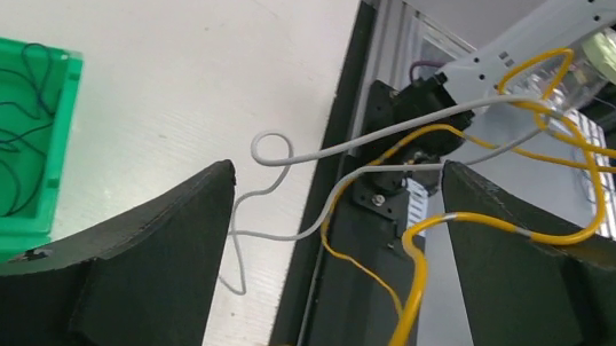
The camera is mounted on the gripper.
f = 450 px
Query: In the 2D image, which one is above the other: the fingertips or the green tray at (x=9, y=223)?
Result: The fingertips appear above the green tray at (x=9, y=223) in the 2D image.
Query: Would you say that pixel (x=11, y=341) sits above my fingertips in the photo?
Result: No.
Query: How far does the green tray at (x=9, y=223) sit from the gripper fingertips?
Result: 25.7 cm, roughly.
